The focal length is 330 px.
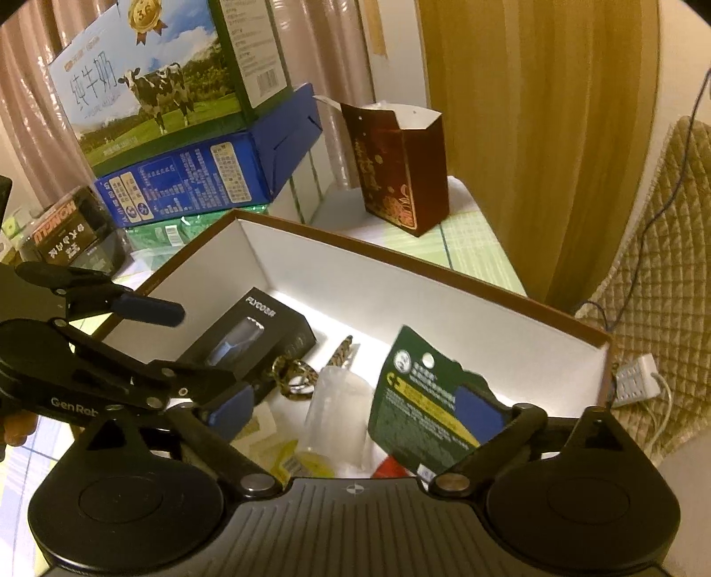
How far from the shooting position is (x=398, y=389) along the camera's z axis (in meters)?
0.208

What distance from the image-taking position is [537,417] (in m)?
0.078

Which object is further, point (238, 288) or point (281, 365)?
point (238, 288)

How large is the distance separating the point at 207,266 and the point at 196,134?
0.464 feet

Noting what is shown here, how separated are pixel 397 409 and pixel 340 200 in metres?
0.372

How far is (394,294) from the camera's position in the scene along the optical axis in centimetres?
24.7

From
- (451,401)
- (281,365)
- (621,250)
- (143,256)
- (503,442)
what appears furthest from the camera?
(621,250)

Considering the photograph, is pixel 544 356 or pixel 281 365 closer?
pixel 544 356

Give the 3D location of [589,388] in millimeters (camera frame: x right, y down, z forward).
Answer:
(141, 48, 157)

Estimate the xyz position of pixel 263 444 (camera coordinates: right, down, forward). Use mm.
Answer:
(-75, 113, 252)

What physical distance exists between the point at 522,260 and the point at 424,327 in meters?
0.537

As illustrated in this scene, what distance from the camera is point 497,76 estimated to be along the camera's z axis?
376mm

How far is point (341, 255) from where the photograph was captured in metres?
0.256

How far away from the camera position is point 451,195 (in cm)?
46.1

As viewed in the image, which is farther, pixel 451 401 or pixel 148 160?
pixel 148 160

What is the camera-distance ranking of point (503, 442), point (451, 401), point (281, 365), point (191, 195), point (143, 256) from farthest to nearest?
point (143, 256) → point (191, 195) → point (281, 365) → point (451, 401) → point (503, 442)

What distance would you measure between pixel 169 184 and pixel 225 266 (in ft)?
0.456

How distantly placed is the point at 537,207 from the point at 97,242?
2.693ft

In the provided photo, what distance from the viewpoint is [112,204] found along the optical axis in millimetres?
371

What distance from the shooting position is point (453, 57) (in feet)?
1.184

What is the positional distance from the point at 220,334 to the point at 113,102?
0.299m

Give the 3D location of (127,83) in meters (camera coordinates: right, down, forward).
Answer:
(-0.239, -0.237, 0.227)

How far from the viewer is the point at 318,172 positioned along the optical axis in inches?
18.89
